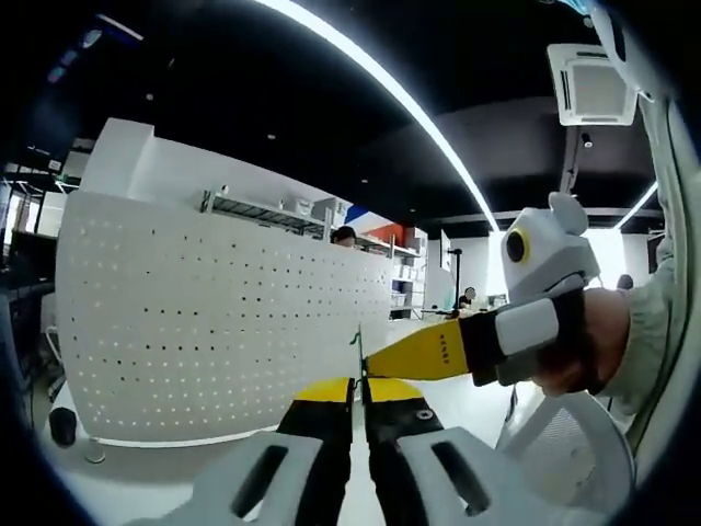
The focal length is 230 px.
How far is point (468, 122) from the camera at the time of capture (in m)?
1.977

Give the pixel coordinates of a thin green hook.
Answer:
(356, 342)

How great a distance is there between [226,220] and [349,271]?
0.279 metres

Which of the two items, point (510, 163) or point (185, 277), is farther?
point (510, 163)

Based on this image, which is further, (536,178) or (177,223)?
(536,178)

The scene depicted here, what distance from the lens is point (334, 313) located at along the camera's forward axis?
46.6cm

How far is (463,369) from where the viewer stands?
8.9cm

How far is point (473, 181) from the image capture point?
2.860m

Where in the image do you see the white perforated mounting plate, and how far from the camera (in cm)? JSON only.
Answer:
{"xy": [219, 318], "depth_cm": 29.4}

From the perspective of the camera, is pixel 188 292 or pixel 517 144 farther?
pixel 517 144

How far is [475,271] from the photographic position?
505.7 cm

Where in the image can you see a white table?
(142, 477)

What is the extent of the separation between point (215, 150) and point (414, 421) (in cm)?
328.0

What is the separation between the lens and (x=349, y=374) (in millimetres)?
500

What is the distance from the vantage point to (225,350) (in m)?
0.296

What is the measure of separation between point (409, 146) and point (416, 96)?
84.7 cm

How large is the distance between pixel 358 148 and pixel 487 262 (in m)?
4.131

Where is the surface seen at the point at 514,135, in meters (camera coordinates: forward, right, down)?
(1.975, 1.942, -1.613)

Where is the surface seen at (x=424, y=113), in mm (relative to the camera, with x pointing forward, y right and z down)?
(1673, 624, -1381)

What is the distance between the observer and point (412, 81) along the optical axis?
1.565 m
